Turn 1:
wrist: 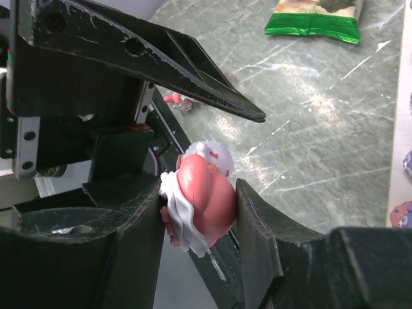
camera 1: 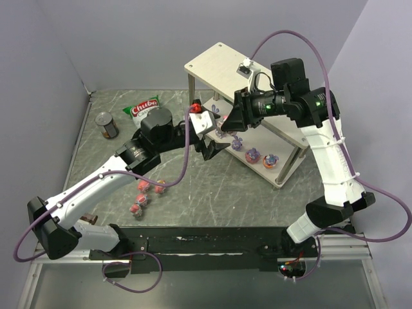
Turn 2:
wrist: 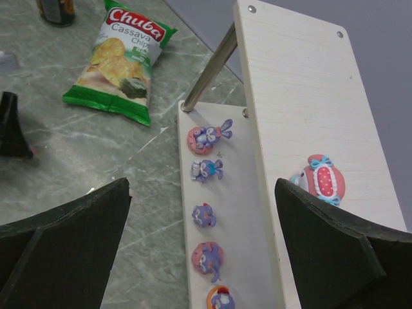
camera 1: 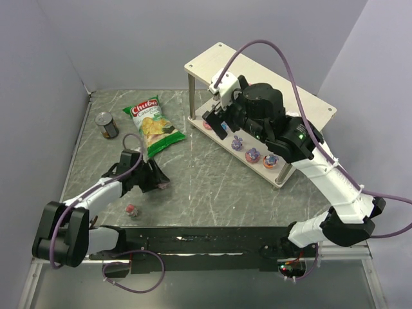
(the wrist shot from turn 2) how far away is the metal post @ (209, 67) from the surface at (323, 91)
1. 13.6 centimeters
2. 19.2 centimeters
2.
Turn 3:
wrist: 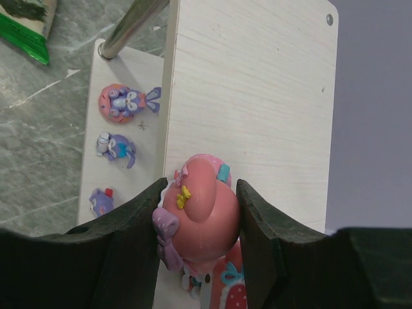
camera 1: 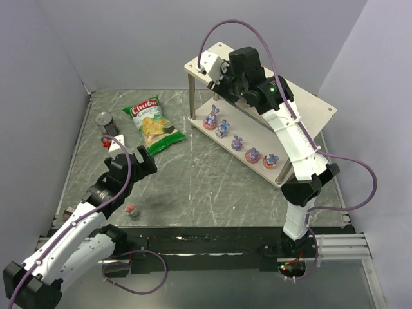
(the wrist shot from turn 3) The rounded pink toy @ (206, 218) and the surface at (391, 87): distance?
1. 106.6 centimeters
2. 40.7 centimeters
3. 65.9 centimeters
2.
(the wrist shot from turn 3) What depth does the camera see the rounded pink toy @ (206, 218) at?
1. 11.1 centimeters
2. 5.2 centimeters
1.
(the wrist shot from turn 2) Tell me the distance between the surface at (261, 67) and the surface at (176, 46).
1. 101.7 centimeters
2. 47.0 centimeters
2.
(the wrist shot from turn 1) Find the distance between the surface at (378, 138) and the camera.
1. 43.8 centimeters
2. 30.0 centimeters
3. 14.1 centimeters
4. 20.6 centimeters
1.
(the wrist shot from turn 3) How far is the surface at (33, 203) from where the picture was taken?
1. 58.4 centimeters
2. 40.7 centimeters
2.
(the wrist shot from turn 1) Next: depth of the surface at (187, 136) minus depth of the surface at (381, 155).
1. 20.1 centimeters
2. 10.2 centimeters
1.
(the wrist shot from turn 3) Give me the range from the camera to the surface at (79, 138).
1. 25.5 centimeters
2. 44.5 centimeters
2.
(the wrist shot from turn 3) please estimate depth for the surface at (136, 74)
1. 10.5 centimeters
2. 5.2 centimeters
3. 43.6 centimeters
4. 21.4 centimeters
3.
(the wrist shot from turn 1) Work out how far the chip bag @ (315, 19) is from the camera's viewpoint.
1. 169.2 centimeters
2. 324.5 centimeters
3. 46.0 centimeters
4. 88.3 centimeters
3.
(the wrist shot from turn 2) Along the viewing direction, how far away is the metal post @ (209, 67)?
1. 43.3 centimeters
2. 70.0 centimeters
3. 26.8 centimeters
1.
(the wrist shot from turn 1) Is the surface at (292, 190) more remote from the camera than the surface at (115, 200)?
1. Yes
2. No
1.
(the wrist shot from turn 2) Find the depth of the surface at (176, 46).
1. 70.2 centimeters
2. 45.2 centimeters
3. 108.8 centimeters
1.
